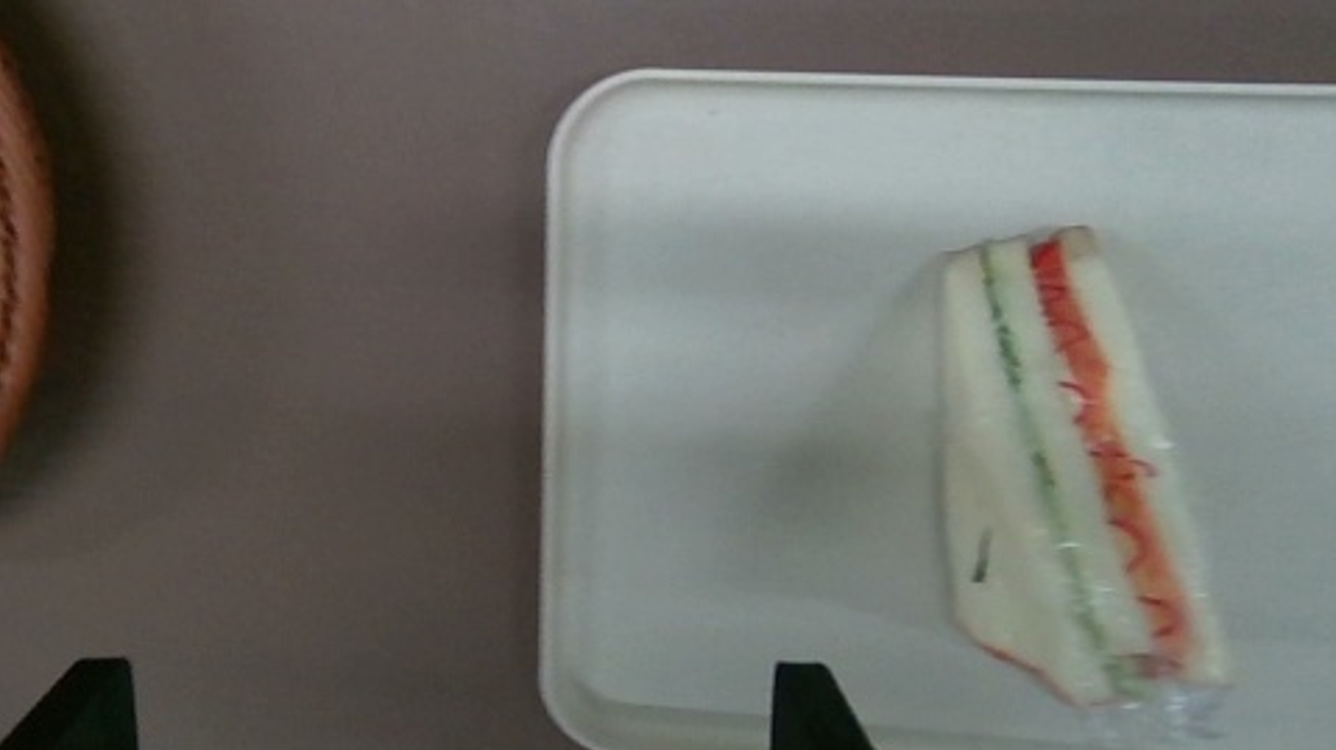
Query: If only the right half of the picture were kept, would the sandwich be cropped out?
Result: no
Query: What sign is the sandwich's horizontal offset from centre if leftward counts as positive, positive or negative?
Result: negative
